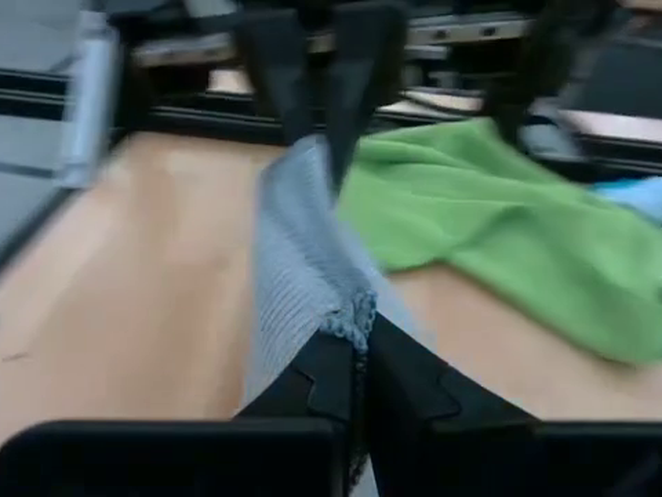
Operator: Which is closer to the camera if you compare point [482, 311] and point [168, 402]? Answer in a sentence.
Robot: Of the two, point [482, 311] and point [168, 402], the one nearest the camera is point [168, 402].
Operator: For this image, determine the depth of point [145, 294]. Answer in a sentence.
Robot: The range from the camera to point [145, 294] is 27.6 centimetres.
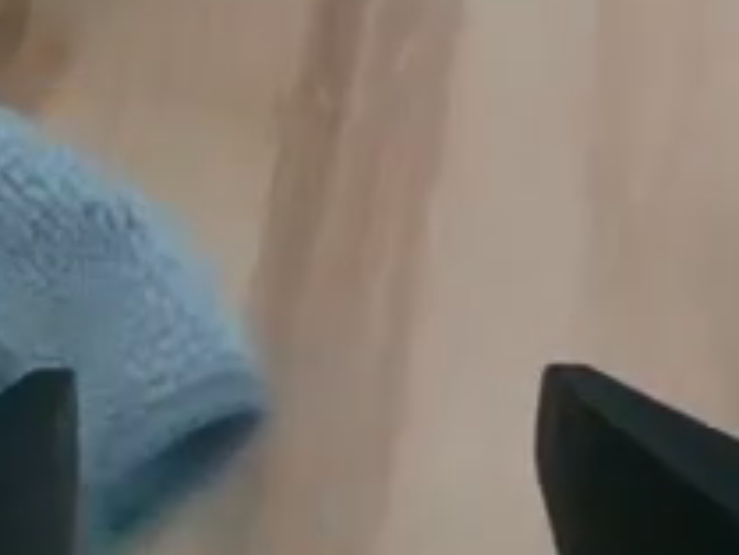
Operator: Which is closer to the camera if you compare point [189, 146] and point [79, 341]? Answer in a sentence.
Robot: Of the two, point [189, 146] and point [79, 341], the one nearest the camera is point [79, 341].
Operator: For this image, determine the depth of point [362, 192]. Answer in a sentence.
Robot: The range from the camera to point [362, 192] is 16.8 centimetres.
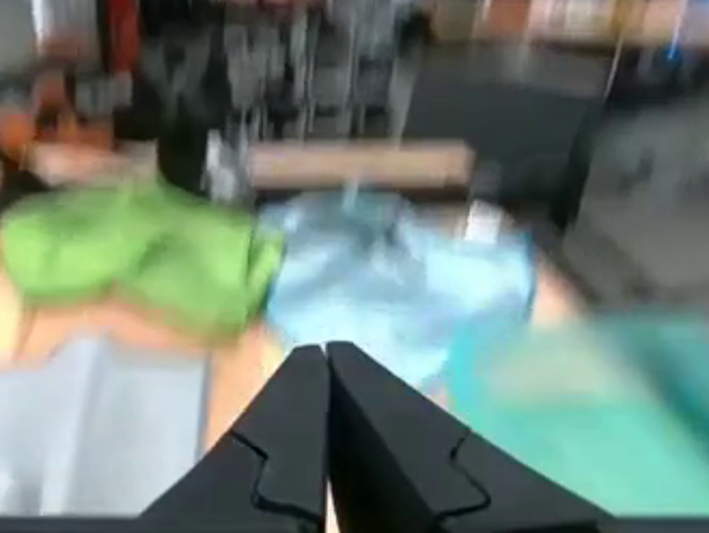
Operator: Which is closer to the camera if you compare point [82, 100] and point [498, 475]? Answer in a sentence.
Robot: Of the two, point [82, 100] and point [498, 475], the one nearest the camera is point [498, 475].
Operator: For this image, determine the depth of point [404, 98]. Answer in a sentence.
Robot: The range from the camera to point [404, 98] is 245.9 centimetres.
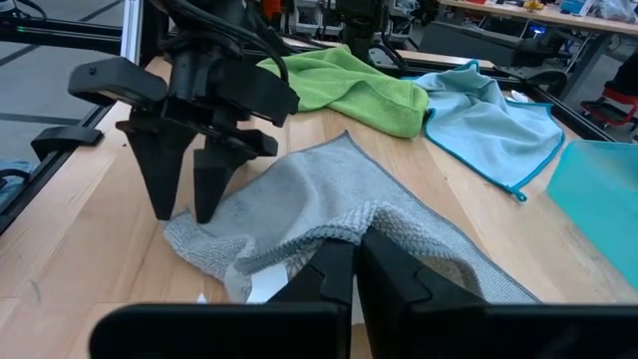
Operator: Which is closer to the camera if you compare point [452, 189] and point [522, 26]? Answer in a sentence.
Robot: Of the two, point [452, 189] and point [522, 26], the one nearest the camera is point [452, 189].
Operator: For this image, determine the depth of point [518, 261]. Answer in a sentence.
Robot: The range from the camera to point [518, 261] is 30.7 centimetres.
